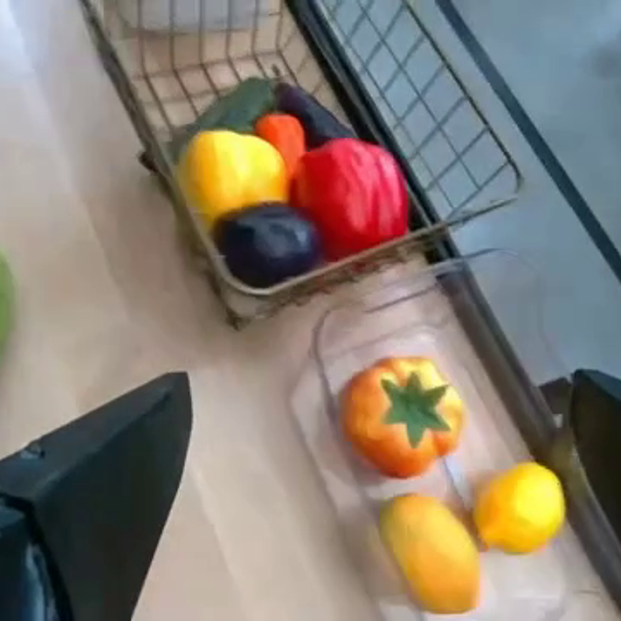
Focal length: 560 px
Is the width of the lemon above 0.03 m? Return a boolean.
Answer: True
